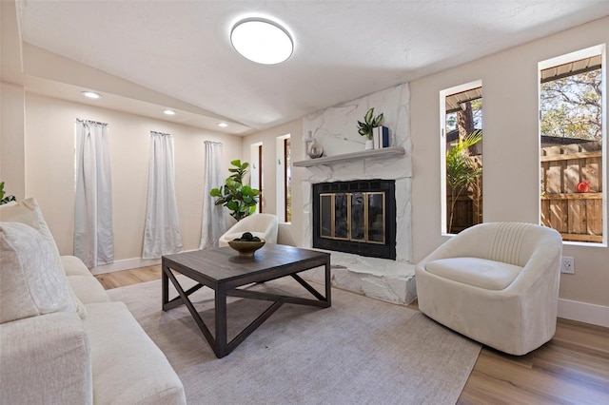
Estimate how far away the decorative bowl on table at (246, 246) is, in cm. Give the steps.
Edge pixels: (239, 255), (258, 236)
Real span ~ 22.8 cm
Span in pixels = sqrt((258 - 239)**2 + (255 - 236)**2) = 27 px
Focal length ~ 280 px
Depth = focal length * real span / span in pixels = 280 * 22.8 / 27 = 236.4 cm
